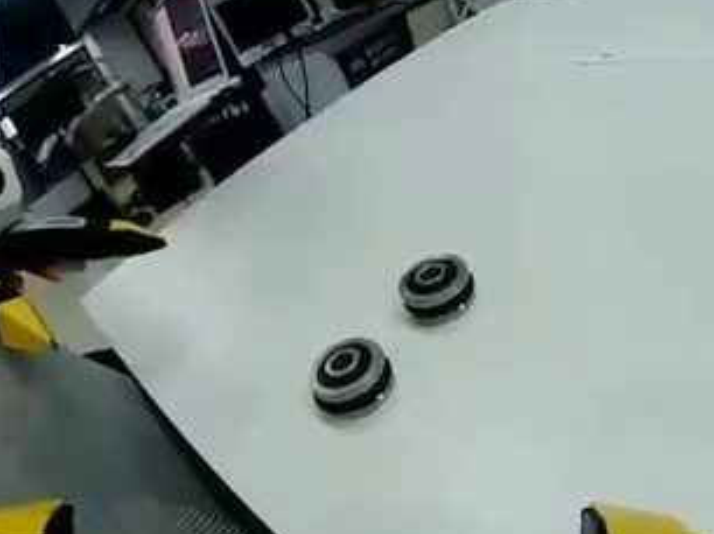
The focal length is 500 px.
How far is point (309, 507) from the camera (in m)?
0.21
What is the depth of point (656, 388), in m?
0.17
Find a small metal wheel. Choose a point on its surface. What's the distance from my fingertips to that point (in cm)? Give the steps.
Where the fingertips would meet: pixel (323, 509), depth ≈ 12.5 cm
Small metal wheel: pixel (353, 371), depth ≈ 24.5 cm
Ahead = object depth - fingertip depth = 24.5 - 12.5 = 12.0 cm
Right of the fingertips ≈ 1.8 cm
Down from the fingertips ≈ -1.7 cm
Total distance = √(ahead² + right² + down²) = √(12.0² + 1.8² + (-1.7)²) = 12.3 cm
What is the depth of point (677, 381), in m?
0.16
